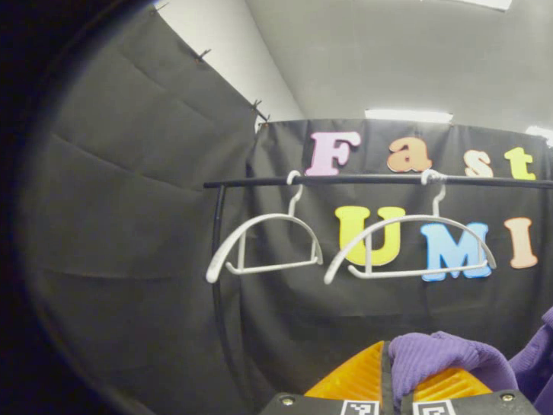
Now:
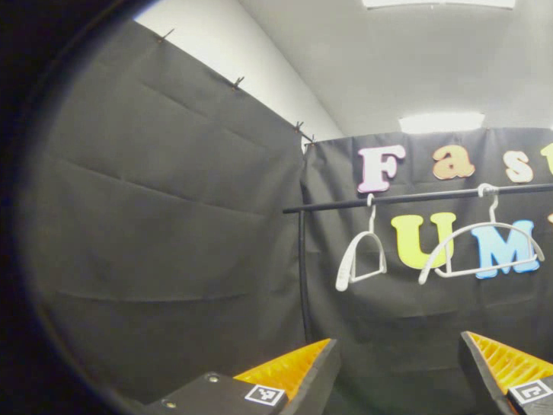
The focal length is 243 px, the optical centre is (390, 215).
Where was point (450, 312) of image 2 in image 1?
[393, 315]
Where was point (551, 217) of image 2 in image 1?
[507, 223]
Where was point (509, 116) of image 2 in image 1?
[478, 119]
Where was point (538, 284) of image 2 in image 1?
[489, 292]
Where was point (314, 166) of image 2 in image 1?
[263, 146]
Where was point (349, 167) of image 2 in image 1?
[299, 150]
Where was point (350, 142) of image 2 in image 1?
[305, 125]
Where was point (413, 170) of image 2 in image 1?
[366, 159]
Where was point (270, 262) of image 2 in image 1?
[202, 245]
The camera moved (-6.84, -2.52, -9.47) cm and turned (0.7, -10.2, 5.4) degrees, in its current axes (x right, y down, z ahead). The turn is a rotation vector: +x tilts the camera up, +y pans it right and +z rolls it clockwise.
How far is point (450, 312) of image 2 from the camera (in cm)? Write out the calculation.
Match in image 1: (393, 315)
Lens distortion: too large to triangulate
Estimated depth ~ 105.8 cm
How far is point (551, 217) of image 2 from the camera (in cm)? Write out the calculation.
Match in image 1: (507, 223)
Lens distortion: too large to triangulate
Estimated depth ~ 104.3 cm
